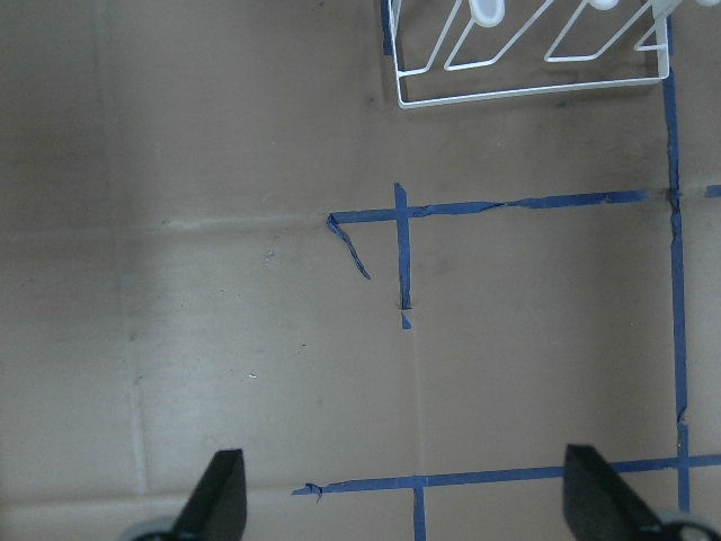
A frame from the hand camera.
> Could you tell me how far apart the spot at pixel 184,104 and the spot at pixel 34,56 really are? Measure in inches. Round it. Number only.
5
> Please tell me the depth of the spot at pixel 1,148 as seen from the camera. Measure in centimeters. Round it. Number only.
45
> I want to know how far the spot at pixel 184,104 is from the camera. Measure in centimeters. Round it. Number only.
45
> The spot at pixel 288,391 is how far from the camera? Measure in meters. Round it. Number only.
0.47
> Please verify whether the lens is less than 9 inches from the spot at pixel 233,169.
Nope
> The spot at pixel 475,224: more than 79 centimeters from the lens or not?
Nope
